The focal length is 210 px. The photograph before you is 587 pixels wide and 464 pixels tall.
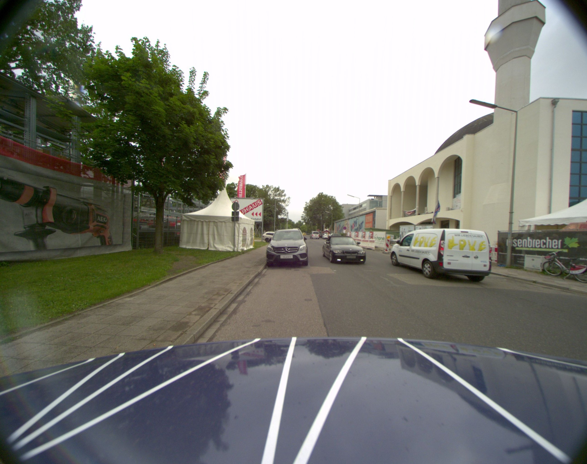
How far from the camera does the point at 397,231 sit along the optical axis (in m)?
32.6

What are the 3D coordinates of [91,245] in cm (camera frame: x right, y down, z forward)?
(-879, 48, 892)

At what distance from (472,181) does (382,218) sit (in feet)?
75.9

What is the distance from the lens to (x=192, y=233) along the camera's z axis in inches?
543

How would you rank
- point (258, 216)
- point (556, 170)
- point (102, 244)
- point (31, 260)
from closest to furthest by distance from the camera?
1. point (31, 260)
2. point (102, 244)
3. point (556, 170)
4. point (258, 216)

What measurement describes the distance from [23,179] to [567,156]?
2976 centimetres

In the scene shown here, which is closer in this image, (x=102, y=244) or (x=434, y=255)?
(x=434, y=255)

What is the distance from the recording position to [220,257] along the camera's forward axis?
11.4m

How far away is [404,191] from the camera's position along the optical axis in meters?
33.3

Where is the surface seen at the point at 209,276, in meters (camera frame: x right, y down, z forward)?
(-3.00, 1.48, 7.29)

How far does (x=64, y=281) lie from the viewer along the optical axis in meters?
5.46

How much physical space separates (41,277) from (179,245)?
32.6 ft

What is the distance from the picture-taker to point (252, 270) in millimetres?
8720

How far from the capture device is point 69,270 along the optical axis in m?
6.62

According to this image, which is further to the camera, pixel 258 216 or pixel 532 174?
pixel 258 216

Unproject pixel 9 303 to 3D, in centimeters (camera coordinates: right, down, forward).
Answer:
(-556, 134, 401)

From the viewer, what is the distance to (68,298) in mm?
4568

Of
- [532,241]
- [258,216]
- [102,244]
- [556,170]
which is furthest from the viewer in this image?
[258,216]

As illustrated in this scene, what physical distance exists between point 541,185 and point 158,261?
24884 mm

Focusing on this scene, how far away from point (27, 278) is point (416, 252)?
12057mm

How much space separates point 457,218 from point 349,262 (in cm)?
1873

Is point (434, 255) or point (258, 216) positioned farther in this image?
point (258, 216)

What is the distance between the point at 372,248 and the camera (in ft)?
68.7
